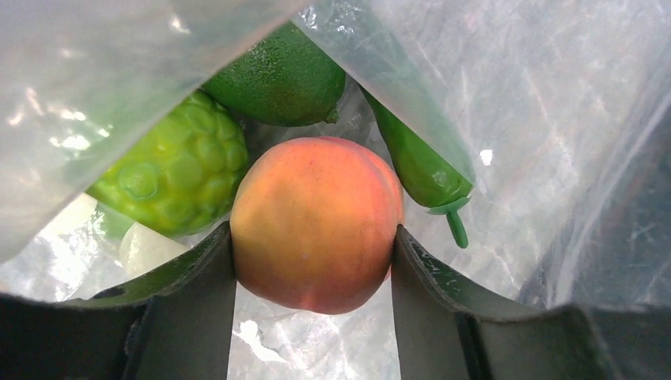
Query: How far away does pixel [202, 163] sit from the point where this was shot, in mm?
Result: 151
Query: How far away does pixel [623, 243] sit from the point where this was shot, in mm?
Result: 225
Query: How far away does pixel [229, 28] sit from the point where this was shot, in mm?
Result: 176
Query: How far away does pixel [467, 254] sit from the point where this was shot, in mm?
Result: 212
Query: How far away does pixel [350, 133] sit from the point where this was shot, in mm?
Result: 197
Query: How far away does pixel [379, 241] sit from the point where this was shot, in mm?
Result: 120
